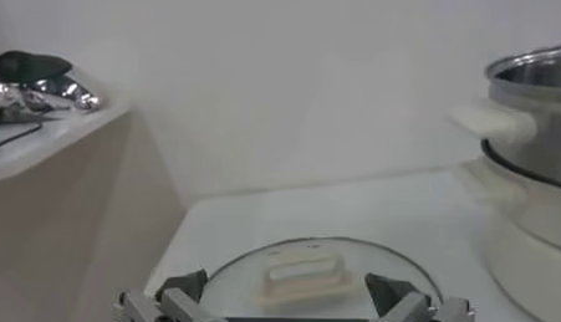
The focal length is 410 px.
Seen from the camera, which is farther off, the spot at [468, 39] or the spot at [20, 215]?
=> the spot at [20, 215]
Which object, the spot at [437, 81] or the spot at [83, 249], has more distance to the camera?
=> the spot at [83, 249]
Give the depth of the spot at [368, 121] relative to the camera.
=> 71 cm
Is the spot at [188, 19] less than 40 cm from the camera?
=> no
